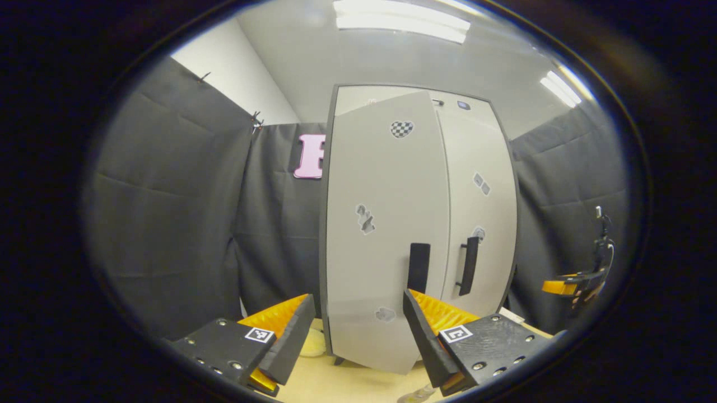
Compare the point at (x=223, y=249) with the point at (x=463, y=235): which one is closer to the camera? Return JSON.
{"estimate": "point at (x=463, y=235)"}
